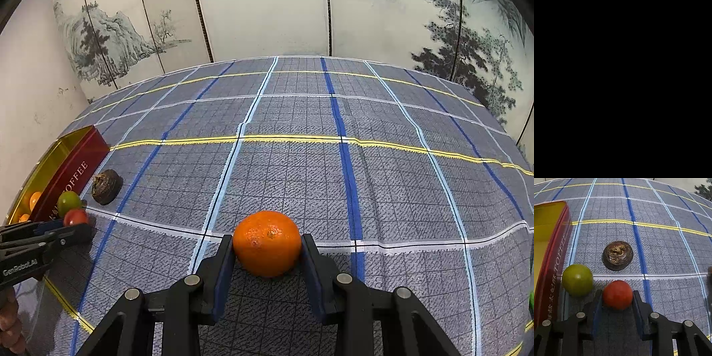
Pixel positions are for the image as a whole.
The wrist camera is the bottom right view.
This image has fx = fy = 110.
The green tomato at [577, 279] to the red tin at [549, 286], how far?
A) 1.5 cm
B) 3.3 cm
B
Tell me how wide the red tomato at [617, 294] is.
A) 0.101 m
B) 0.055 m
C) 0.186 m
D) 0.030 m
D
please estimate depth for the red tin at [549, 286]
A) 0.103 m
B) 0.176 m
A
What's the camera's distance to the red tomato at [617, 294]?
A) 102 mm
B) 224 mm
A
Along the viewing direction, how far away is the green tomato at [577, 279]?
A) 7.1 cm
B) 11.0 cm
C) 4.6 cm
B
